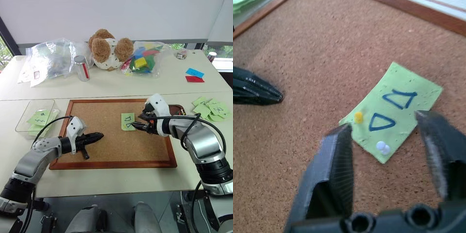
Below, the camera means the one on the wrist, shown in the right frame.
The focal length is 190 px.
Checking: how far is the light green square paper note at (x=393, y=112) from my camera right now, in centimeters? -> That's 16.7 centimeters.
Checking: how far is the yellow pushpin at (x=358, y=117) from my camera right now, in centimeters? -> That's 16.9 centimeters.
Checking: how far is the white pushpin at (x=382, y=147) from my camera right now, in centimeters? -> That's 15.4 centimeters.
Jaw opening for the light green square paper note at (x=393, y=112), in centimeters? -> About 5.3 centimeters.
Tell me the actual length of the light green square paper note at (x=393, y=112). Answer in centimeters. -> Probably 8.5 centimeters.
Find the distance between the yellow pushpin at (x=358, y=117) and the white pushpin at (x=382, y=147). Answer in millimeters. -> 34 millimeters or so.
